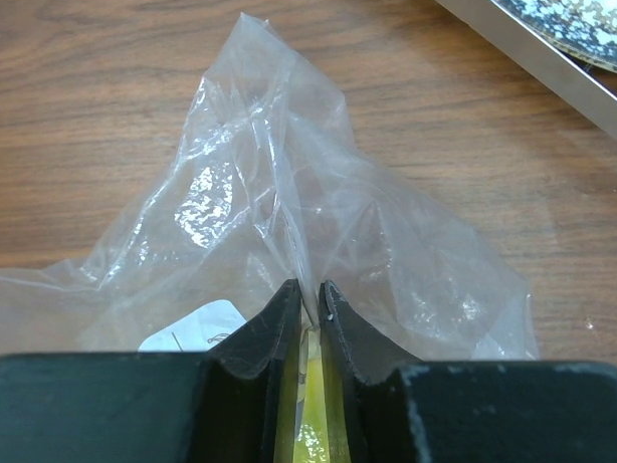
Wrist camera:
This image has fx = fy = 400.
What depth would a depth sensor at the camera report for the surface at x=207, y=152, in meters?
0.214 m.
quick q: the surface at x=530, y=257 farther from cam than the surface at x=263, y=338? Answer yes or no.
Yes.
Does the surface at x=163, y=91 lie beyond 0.4 m of the camera? Answer yes or no.
No.
Could you work out the distance between the surface at x=400, y=31 and the surface at x=530, y=257, in meters?
0.130 m.
How far off is the surface at x=400, y=31 from whoever took this picture, in meters?
0.195 m.
Quick one: depth of the surface at x=260, y=266, in meters?
0.216 m.
The surface at x=594, y=318 — depth, in meters?
0.196 m.
